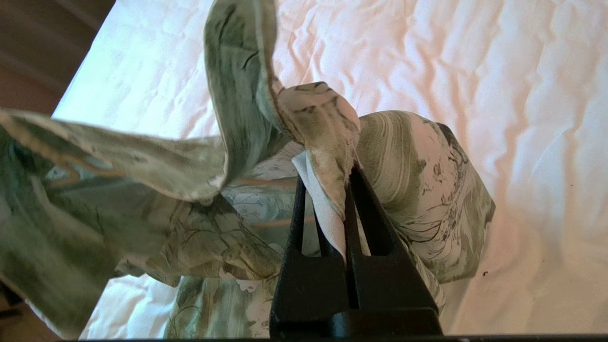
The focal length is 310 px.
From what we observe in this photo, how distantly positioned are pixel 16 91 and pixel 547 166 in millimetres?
1694

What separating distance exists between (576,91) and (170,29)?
0.740 m

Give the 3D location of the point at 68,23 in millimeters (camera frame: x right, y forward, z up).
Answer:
(-978, 1282, 612)

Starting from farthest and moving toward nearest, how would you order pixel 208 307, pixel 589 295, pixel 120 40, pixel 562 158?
pixel 120 40 → pixel 208 307 → pixel 562 158 → pixel 589 295

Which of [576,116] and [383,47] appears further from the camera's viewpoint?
[383,47]

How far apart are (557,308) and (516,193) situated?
134 mm

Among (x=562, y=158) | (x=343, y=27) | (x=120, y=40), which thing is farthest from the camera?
(x=120, y=40)

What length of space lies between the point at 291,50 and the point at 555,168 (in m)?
0.445

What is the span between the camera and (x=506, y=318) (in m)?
0.338

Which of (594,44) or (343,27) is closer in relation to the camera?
(594,44)

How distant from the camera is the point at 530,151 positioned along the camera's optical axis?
1.294ft

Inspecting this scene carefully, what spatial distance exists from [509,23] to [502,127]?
6.65 inches

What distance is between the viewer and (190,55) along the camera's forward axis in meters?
0.641

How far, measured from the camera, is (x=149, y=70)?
2.183 feet

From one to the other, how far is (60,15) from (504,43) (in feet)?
5.171

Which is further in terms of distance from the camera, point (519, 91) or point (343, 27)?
point (343, 27)

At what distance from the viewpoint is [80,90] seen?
71.5 cm

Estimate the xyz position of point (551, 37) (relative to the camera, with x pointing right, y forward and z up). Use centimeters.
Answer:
(34.9, 42.8, 18.9)

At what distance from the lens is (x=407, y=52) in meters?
0.494

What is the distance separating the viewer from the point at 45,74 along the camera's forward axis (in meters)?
1.280

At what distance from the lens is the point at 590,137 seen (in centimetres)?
37.5

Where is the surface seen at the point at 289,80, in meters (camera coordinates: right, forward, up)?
(-0.025, 0.554, 0.162)

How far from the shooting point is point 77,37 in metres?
1.326
